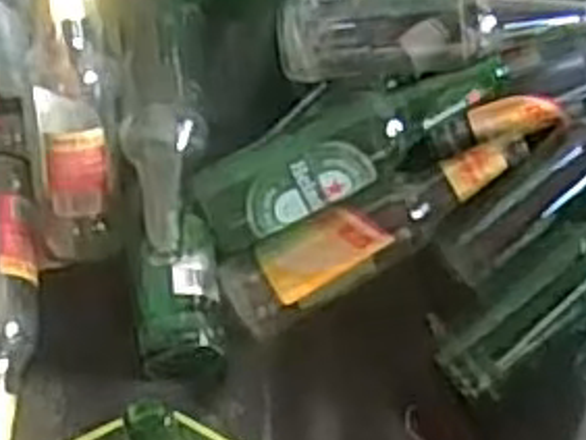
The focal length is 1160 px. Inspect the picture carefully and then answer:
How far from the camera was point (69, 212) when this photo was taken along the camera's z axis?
928mm

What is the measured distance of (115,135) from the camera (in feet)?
3.021

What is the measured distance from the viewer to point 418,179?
0.899 m

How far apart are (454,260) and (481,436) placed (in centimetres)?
13.5

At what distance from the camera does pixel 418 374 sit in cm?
89.9

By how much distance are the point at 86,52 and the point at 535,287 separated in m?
0.393

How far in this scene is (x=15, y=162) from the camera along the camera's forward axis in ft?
3.195

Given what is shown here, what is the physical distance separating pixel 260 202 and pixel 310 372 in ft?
0.470

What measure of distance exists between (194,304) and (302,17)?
0.772ft

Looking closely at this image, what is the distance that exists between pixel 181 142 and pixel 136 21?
14.3 cm

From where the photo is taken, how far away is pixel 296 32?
912 mm

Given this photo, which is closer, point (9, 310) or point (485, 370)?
point (485, 370)

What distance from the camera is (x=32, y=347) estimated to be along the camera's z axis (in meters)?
0.927

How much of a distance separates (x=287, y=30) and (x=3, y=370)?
33.4cm

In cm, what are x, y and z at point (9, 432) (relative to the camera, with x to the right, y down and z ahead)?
(-20.8, 15.6, 90.3)

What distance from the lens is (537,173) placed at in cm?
89.9

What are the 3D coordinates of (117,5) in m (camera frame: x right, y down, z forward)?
(-0.147, -0.181, 0.986)

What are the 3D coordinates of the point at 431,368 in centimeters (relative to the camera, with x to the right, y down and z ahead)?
(10.7, 11.4, 89.9)

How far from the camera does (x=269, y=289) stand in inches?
35.87
